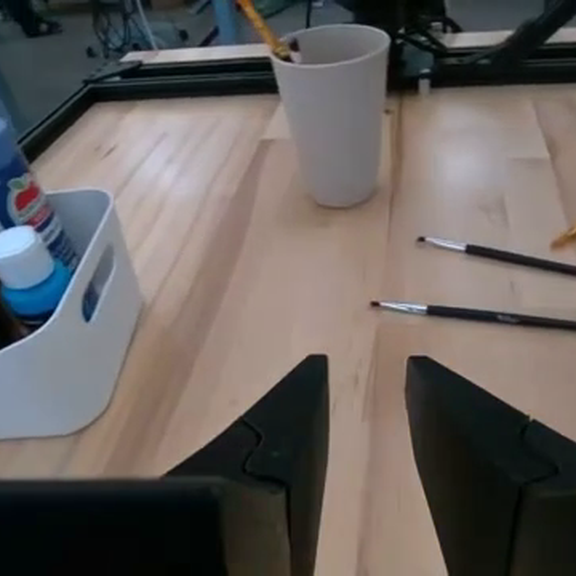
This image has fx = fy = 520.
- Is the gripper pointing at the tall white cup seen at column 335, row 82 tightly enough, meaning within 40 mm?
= no
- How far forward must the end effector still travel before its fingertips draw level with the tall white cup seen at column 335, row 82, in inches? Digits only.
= 10.5
